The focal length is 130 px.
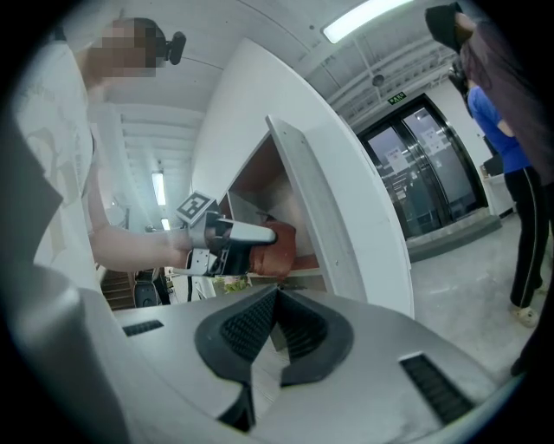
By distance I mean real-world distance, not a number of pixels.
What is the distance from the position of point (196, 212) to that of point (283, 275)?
18.3cm

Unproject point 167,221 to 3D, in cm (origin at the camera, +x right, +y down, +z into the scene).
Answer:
(-337.9, 7.9, 331.1)

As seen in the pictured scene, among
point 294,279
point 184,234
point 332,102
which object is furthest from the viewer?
point 332,102

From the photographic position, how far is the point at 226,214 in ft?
2.033

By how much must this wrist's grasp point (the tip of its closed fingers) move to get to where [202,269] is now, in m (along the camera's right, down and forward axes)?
(-0.110, 0.025, 0.072)

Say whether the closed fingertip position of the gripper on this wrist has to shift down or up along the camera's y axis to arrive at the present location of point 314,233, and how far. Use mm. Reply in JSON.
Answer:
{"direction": "up", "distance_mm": 31}

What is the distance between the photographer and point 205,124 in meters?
1.220

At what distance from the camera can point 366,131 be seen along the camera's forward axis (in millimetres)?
2122

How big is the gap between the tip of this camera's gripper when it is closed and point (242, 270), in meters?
0.144

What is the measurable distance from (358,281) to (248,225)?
25.8 centimetres

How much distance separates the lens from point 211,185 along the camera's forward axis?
1.013m

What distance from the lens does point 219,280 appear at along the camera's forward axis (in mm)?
583

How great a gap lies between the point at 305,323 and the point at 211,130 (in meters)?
1.458

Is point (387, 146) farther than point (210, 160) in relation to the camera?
Yes

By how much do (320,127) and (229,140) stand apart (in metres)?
0.630

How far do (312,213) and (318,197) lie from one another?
55mm

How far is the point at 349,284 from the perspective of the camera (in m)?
0.209

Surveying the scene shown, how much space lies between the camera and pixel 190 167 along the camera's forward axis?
81.94 inches

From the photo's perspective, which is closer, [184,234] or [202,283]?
[184,234]

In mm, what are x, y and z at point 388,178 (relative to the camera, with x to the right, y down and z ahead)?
(2133, -785, 2003)

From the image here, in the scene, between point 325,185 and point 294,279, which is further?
point 294,279

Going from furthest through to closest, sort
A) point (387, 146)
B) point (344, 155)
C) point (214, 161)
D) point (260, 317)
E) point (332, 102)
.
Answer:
point (387, 146) → point (332, 102) → point (214, 161) → point (344, 155) → point (260, 317)

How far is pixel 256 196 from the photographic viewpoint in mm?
486

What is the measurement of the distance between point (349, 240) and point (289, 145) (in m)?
0.241

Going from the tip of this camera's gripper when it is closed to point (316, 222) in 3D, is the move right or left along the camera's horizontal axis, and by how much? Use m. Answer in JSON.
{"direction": "right", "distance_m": 0.069}

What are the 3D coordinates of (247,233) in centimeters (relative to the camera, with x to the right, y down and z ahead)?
(-4.9, 2.4, 20.7)

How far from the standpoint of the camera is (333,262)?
19.7 cm
